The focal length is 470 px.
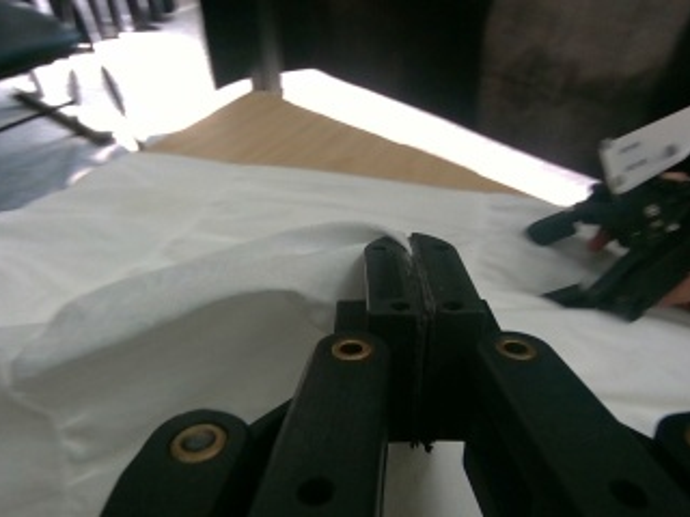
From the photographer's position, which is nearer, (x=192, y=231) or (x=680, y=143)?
(x=680, y=143)

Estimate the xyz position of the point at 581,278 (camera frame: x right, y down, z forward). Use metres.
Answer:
(0.192, 0.017, 0.371)

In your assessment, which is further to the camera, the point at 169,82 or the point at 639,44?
the point at 169,82

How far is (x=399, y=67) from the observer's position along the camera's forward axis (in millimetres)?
1469

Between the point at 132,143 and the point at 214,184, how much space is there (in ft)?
3.92

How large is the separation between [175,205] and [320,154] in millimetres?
161

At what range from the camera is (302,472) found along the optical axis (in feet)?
0.17

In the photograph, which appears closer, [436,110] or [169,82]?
[436,110]

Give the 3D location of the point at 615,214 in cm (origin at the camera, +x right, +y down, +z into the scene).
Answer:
(20.6, -3.4, 34.6)

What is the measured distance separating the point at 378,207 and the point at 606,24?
3.038 feet

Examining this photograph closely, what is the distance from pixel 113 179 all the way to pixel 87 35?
0.94 metres

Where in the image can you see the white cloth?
(227, 268)

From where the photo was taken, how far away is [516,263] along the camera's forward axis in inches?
15.18

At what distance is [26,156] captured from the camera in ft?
5.07

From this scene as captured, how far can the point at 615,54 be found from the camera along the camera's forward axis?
1038mm

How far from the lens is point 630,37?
39.35 inches

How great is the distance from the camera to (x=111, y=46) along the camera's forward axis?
211.3 cm

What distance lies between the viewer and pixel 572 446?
0.05m
